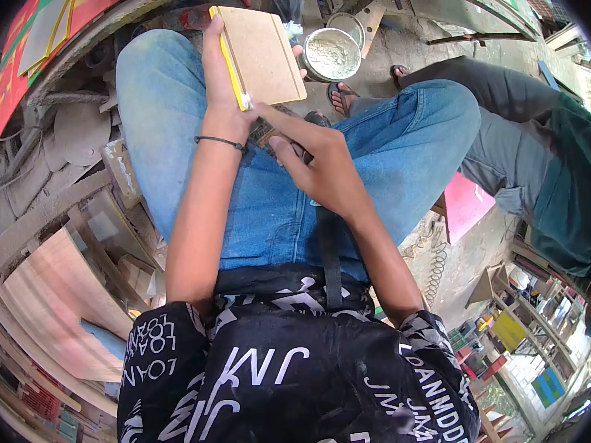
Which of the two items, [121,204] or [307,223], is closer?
[307,223]

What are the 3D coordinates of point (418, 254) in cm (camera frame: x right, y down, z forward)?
(78.2, 20.3, 128.0)

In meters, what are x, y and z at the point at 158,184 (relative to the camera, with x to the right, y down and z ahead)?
(-0.157, -0.044, 0.225)

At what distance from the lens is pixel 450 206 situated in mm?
522

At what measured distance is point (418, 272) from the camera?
1375 mm

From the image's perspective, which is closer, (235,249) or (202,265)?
(202,265)

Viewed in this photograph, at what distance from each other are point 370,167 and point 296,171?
129 millimetres

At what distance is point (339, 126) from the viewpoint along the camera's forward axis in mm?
451

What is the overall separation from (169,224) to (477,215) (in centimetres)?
82.4

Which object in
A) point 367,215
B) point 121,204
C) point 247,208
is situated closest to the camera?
point 367,215

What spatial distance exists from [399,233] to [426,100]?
20.4 cm

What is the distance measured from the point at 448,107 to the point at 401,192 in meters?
0.15

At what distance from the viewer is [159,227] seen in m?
0.27

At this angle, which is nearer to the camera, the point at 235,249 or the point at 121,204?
the point at 235,249

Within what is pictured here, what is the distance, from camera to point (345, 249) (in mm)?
310

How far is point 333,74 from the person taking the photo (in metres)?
0.45

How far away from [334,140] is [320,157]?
20mm

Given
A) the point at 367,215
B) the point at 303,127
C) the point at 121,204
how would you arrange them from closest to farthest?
the point at 303,127 < the point at 367,215 < the point at 121,204

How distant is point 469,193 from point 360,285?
482 millimetres

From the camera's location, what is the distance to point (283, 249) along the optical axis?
320mm

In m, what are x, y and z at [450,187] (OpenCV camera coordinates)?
(0.413, -0.093, 0.498)

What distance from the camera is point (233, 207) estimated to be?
0.28 metres

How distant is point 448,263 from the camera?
4.688ft
